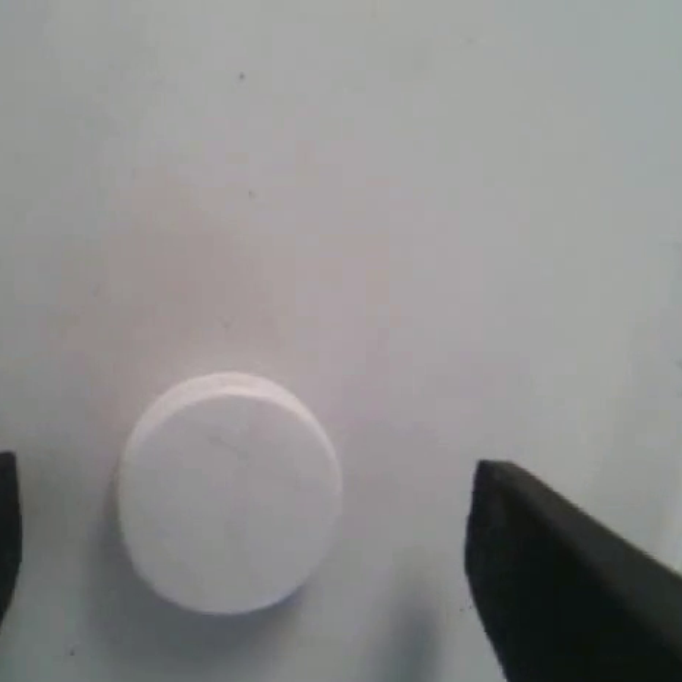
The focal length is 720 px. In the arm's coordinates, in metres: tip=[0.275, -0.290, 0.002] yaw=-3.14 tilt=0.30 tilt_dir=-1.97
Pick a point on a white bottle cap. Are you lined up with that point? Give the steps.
White bottle cap: pixel (230, 496)
Spot straight below the gripper: (252, 502)
Gap right in the image ≈ -0.004 m
Gap up in the image ≈ 0.001 m
Image right, in the arm's axes = (cos(yaw), sin(yaw)) = (cos(-3.14), sin(-3.14)) = (-1.000, -0.002)
Image up, in the arm's axes = (-sin(yaw), cos(yaw)) = (0.002, -1.000)
Move = gap right × image right + gap up × image up = -0.004 × (-1.000, -0.002) + 0.001 × (0.002, -1.000) = (0.004, -0.001) m
New position = tip + move = (0.275, -0.290) + (0.004, -0.001) = (0.279, -0.291) m
Distance to move = √(0.004² + (-0.001)²) = 0.004 m
Lined up (within 0.02 m)? 0.004 < 0.02, so yes
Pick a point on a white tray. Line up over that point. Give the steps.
White tray: pixel (221, 176)
Spot straight below the gripper: (252, 502)
Gap right in the image ≈ -0.005 m
Gap up in the image ≈ 0.056 m
Image right, in the arm's axes = (cos(yaw), sin(yaw)) = (cos(-3.14), sin(-3.14)) = (-1.000, -0.002)
Image up, in the arm's axes = (-sin(yaw), cos(yaw)) = (0.002, -1.000)
Move = gap right × image right + gap up × image up = -0.005 × (-1.000, -0.002) + 0.056 × (0.002, -1.000) = (0.005, -0.056) m
New position = tip + move = (0.275, -0.290) + (0.005, -0.056) = (0.280, -0.346) m
Distance to move = √(0.005² + (-0.056)²) = 0.056 m
Lined up before the move (within 0.02 m)? 0.056 ≥ 0.02, so no
